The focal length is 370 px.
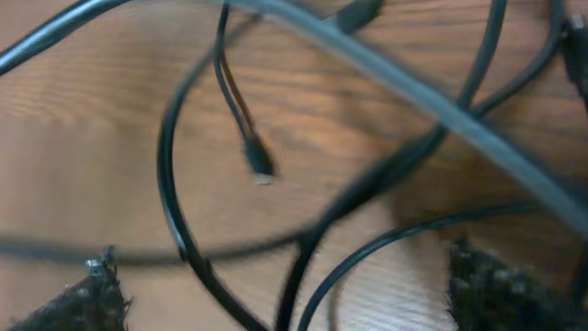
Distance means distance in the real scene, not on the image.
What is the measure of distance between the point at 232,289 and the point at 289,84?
4.81 inches

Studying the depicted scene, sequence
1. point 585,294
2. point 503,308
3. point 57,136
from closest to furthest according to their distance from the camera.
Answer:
point 503,308, point 585,294, point 57,136

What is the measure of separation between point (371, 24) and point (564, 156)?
0.362 feet

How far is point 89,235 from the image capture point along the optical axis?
29.4 centimetres

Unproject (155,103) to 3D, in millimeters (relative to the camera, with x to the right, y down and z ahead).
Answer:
(-111, -49, 290)

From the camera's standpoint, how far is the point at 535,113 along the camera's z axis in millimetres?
151

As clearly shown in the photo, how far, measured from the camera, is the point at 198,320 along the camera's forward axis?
0.699 ft

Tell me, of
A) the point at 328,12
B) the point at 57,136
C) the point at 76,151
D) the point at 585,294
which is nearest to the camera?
the point at 585,294

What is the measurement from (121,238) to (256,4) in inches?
7.67

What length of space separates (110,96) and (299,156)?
0.221 m

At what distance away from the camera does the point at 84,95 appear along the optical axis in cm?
35.9

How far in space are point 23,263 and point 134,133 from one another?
18.3cm

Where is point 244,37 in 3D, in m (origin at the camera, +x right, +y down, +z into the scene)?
(-0.035, -0.089, 0.253)

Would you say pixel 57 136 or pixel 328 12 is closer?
pixel 328 12

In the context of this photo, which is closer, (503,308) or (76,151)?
(503,308)

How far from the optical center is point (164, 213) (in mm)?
251

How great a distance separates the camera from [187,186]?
24.6cm

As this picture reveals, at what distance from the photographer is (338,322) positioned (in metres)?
0.171

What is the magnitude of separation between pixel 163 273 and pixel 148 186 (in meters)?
0.067

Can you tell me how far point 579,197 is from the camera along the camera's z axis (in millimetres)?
137

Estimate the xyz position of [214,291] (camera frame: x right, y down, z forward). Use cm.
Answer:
(-4.6, 7.2, 21.2)

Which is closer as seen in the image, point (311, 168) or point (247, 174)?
point (311, 168)

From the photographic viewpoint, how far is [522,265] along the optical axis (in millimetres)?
141
